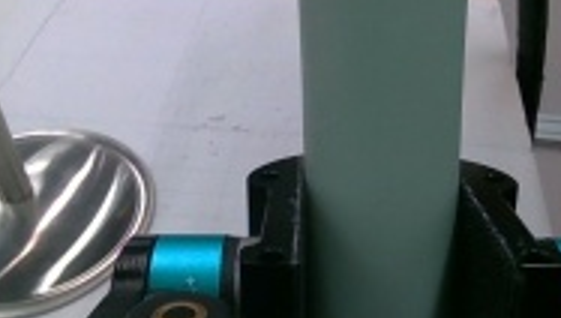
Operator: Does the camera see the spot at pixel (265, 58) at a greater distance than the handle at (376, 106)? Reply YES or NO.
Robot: YES
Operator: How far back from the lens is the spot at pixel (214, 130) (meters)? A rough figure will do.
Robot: 0.44 meters
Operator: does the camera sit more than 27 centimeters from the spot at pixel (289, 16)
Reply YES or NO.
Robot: YES
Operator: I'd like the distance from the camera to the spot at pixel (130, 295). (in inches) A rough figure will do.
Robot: 3 inches
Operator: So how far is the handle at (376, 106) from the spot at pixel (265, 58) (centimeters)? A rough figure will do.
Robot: 42 centimeters
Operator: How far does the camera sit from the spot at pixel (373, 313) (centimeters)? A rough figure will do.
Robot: 9 centimeters
